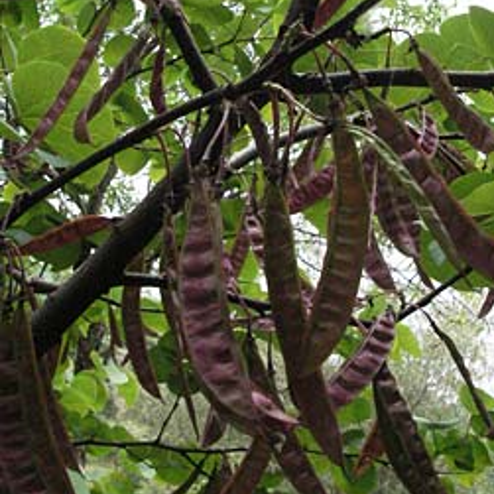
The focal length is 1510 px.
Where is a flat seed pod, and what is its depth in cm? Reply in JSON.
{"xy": [211, 308], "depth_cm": 55.0}
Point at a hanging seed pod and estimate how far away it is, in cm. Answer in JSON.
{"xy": [339, 254], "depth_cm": 53.3}
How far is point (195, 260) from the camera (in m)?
0.558
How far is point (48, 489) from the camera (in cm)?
59.9
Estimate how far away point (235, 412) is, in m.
0.530
